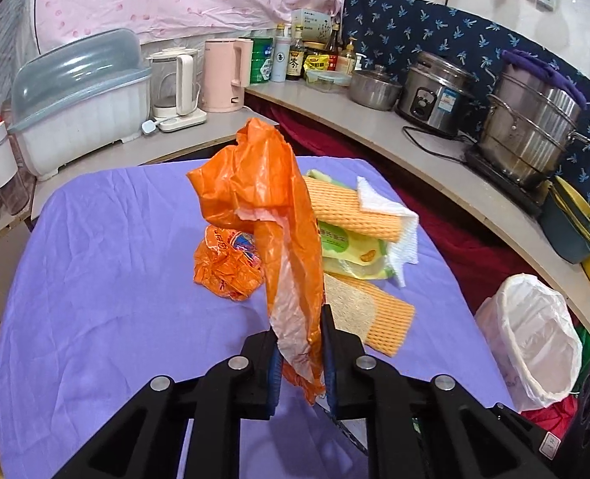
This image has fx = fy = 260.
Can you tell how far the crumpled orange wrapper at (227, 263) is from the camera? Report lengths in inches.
About 10.9 inches.
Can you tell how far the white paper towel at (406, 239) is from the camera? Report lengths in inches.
About 11.2 inches.
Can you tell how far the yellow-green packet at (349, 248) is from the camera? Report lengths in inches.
About 11.5 inches.
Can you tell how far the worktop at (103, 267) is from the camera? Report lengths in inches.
About 10.2 inches.
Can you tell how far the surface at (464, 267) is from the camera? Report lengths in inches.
About 21.5 inches.
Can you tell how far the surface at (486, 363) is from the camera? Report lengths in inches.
About 9.7 inches.
